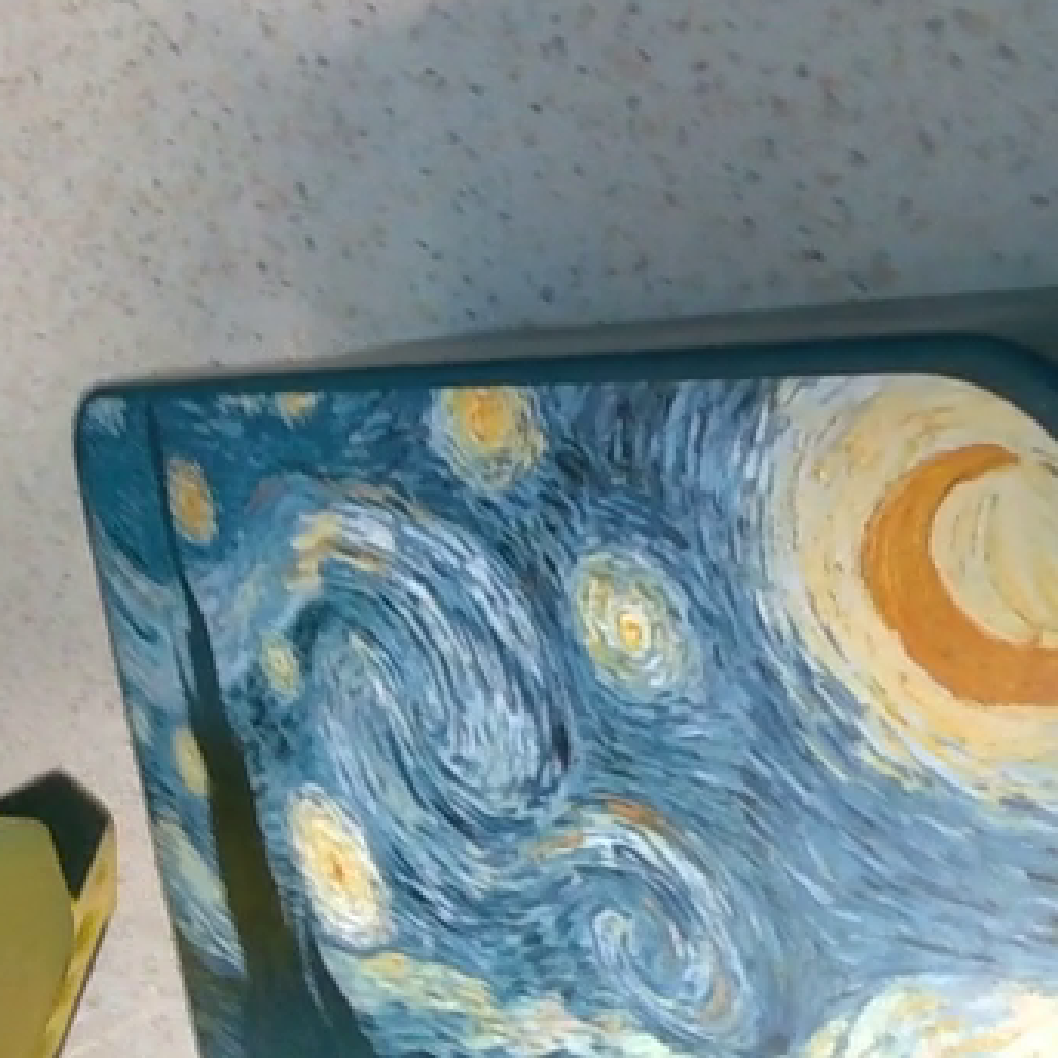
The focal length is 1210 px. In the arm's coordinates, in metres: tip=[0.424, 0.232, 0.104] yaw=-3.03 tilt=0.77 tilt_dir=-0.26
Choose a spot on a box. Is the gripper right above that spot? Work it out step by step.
Box: pixel (640, 726)
Going straight down, the gripper lands at: (789, 796)
Offset right in the image ≈ -0.018 m
Offset up in the image ≈ 0.002 m
Image right, in the arm's axes = (cos(yaw), sin(yaw)) = (cos(-3.03), sin(-3.03)) = (-0.994, -0.111)
Image up, in the arm's axes = (-sin(yaw), cos(yaw)) = (0.111, -0.994)
Move = offset right * image right + offset up * image up = -0.018 * (-0.994, -0.111) + 0.002 * (0.111, -0.994) = (0.018, 0.000) m
Target = tip + move = (0.424, 0.232) + (0.018, 0.000) = (0.442, 0.232) m
Length of the move = sqrt(0.018^2 + 0.000^2) = 0.018 m
Lined up (within 0.02 m)? 0.018 < 0.02, so yes
